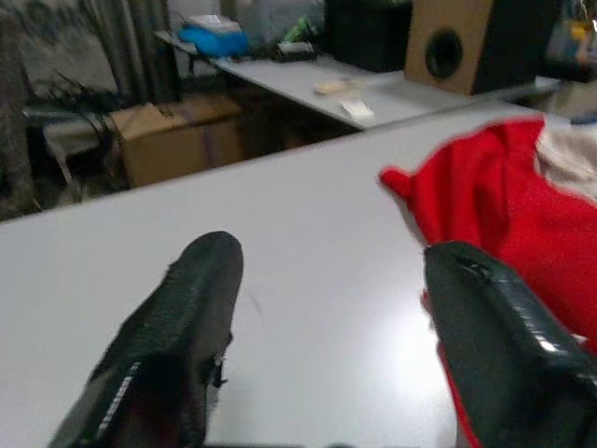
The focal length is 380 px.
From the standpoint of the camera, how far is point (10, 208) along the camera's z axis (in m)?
1.016

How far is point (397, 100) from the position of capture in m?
0.833

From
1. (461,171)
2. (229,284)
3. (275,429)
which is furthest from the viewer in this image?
(461,171)

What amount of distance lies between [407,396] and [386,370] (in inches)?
0.97

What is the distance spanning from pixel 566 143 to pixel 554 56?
2.093 ft

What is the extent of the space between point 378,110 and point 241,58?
0.619 meters

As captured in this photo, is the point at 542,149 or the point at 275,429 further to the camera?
the point at 542,149

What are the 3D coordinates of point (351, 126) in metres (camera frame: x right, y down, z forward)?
(0.101, -0.199, 0.732)

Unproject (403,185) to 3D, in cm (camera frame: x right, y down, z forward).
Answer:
(13.7, -5.7, 49.4)

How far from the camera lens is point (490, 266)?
76 millimetres

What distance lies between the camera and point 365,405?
0.270 m

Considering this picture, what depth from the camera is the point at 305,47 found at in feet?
3.859

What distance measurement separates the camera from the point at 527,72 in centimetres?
89.5

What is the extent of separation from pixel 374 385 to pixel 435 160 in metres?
0.301

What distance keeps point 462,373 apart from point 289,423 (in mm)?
211

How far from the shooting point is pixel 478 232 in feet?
1.283

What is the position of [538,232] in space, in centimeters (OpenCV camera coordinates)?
(22.0, 0.4, 34.2)

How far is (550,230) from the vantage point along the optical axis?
1.116 ft

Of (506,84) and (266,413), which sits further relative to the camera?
(506,84)

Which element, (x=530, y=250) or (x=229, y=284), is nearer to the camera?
(x=229, y=284)

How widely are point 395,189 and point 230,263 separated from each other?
44.6 cm

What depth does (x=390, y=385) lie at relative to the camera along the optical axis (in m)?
0.282

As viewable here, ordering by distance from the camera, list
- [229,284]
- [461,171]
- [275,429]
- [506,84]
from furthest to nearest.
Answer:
1. [506,84]
2. [461,171]
3. [275,429]
4. [229,284]
